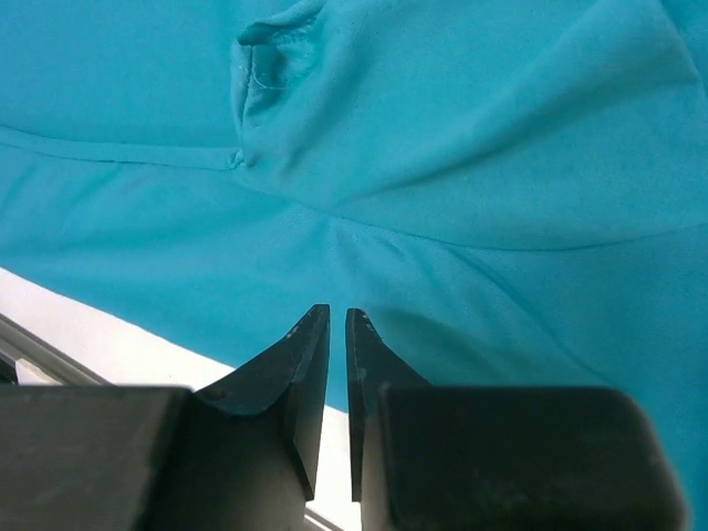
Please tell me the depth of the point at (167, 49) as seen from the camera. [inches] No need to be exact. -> About 8 in.
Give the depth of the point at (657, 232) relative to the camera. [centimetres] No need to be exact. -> About 13 cm.
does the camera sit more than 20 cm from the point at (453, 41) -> No.
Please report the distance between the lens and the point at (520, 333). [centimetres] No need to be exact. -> About 15 cm.
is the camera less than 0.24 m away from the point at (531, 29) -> Yes.
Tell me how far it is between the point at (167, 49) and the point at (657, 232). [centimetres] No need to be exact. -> About 22 cm.
